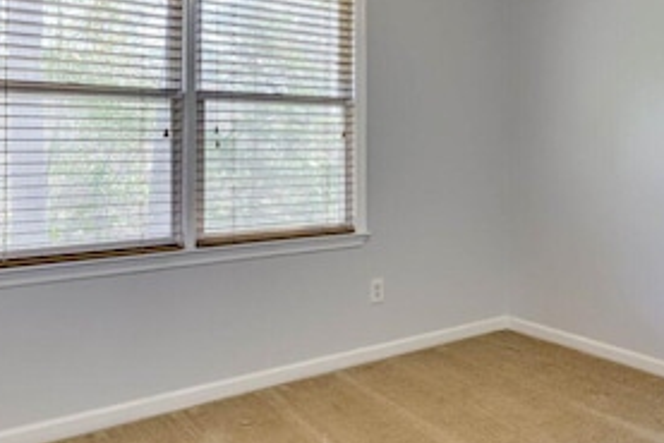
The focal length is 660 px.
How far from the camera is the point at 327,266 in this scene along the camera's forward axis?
136 inches

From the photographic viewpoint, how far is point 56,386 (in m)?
2.93

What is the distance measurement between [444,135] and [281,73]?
3.39 feet

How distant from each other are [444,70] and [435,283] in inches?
48.4

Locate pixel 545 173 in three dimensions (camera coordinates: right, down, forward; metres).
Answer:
(1.27, -0.28, 3.74)

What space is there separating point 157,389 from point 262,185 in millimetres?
982

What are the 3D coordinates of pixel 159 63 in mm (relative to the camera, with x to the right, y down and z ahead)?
(-705, -689, 2951)

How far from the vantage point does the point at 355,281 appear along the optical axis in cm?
354

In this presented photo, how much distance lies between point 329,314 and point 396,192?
73cm

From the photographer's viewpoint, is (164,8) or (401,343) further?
(401,343)

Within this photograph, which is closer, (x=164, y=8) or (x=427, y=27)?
(x=164, y=8)

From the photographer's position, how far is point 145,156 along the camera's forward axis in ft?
9.78

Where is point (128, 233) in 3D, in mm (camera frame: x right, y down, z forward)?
(-811, 30, 2998)

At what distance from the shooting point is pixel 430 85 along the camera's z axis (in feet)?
12.0

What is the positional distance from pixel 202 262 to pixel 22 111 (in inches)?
36.9

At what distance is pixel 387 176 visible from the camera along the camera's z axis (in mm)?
3577

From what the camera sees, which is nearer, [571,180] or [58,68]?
[58,68]

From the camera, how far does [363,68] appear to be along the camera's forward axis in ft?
11.3

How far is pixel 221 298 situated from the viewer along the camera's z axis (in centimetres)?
322

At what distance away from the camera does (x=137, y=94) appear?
2912mm

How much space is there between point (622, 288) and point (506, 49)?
161cm
